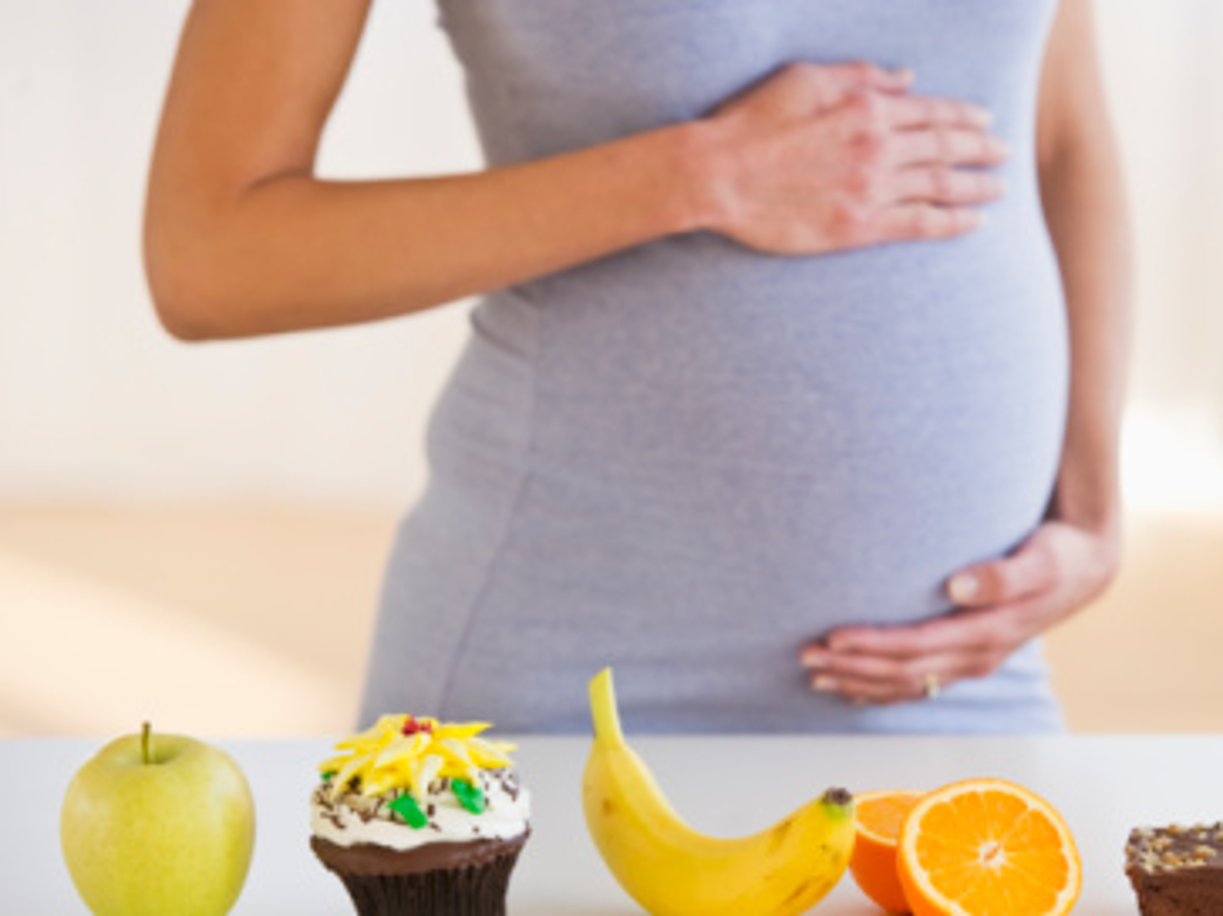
Query: depth of the green apple
Result: 1.37 m.
